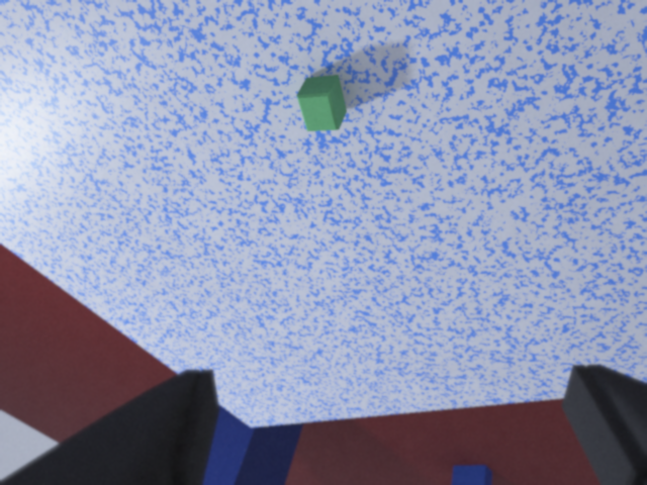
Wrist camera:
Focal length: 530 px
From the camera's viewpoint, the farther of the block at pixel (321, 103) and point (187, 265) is point (187, 265).
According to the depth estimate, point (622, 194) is 31 cm from the camera.
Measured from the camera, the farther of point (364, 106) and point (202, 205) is point (202, 205).
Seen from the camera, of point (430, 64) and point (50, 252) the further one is point (50, 252).
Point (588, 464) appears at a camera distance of 227 cm.
